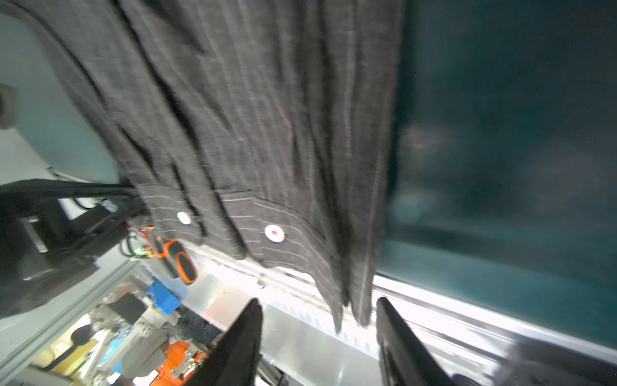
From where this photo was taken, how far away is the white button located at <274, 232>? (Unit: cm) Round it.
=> 14 cm.
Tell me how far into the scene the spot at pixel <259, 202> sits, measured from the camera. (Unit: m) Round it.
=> 0.13 m.
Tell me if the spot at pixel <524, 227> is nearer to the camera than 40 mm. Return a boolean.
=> False
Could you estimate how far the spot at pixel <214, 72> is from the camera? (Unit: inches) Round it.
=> 3 in.
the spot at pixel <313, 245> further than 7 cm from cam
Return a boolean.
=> True
